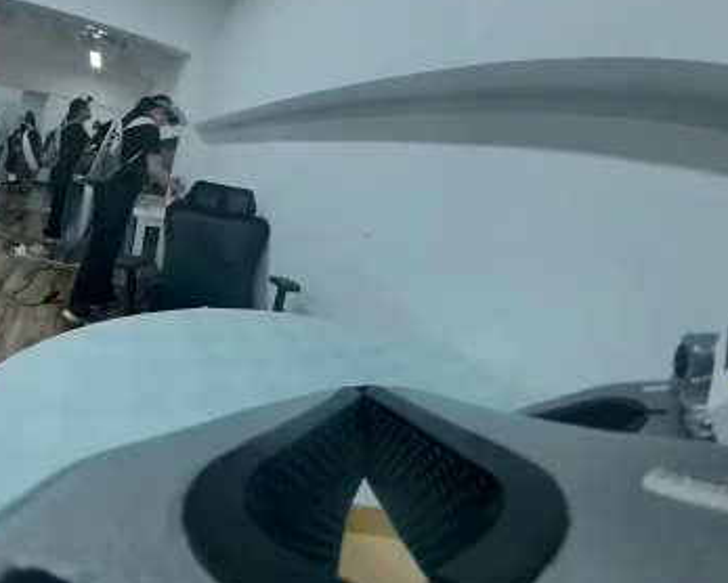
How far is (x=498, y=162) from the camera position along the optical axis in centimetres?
75.6

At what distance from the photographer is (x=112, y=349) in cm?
46.1

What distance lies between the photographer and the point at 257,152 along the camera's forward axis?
167.7 cm

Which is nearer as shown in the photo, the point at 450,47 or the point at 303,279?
the point at 450,47

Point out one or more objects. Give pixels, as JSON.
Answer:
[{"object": "container", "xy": [387, 575]}]

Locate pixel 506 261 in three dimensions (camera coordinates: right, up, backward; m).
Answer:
(0.358, 0.069, -0.760)

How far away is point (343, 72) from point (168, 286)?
1.187 meters

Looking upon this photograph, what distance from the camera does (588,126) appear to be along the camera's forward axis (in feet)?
1.937

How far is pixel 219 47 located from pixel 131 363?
109.42 inches

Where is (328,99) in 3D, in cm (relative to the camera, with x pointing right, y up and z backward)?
(-13.8, 76.1, -110.5)

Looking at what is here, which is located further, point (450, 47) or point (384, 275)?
point (384, 275)

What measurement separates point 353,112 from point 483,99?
554mm

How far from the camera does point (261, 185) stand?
5.336 feet

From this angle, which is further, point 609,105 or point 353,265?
point 353,265

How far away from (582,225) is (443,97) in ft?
1.829

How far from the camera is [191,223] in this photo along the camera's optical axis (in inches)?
52.85

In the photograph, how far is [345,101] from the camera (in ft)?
3.563

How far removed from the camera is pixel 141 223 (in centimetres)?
159.8
